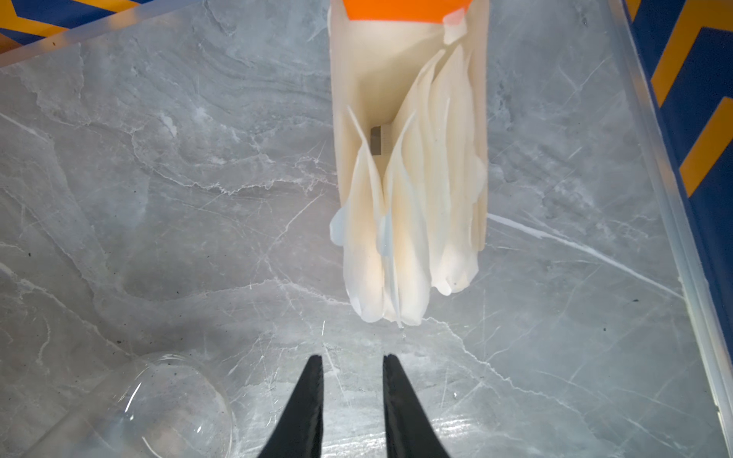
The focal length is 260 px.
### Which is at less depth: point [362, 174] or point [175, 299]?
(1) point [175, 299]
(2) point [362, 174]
2

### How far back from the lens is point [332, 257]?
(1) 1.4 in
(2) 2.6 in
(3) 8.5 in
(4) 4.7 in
3

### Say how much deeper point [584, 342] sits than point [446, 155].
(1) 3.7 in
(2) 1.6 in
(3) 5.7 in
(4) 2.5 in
1

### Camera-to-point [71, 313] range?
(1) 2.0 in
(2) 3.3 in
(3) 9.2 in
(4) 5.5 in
3

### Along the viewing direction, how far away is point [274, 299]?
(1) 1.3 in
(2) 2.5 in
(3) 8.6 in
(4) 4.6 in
3

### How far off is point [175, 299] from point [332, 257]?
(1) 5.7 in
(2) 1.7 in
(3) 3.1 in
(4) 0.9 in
1

